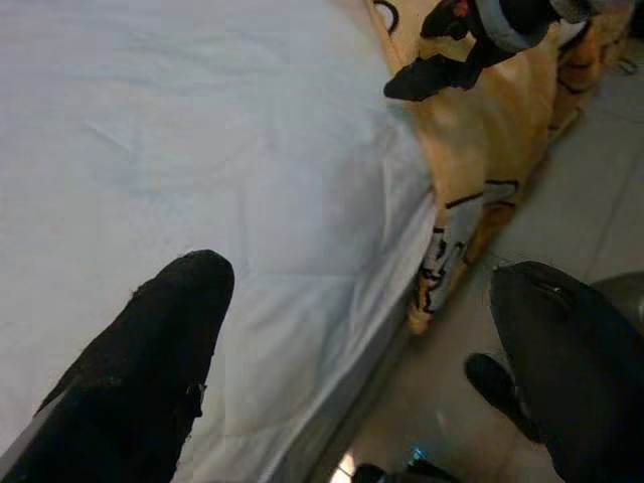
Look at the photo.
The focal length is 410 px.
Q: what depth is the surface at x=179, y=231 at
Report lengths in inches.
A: 12.5
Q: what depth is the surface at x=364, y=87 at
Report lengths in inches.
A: 14.7
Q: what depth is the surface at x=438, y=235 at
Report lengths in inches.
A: 16.5
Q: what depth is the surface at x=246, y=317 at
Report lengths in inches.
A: 11.8
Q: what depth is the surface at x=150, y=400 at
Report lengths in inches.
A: 2.5
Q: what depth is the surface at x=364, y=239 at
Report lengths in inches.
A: 13.7
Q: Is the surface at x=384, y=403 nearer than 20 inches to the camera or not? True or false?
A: False.
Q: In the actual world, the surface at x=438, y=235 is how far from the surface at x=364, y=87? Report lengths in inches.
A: 6.4
